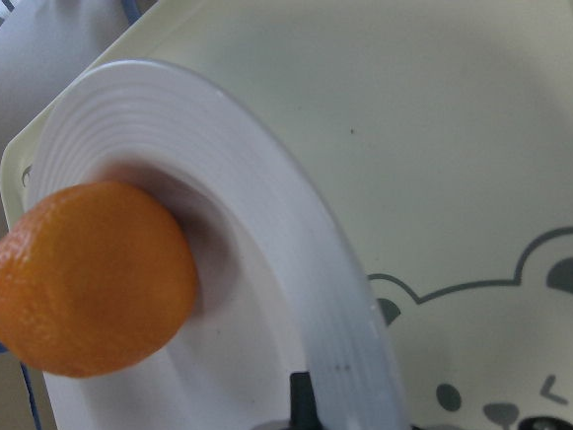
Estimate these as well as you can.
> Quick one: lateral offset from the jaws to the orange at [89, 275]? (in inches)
Left by 3.2 in.
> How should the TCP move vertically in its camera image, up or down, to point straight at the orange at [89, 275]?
Up.
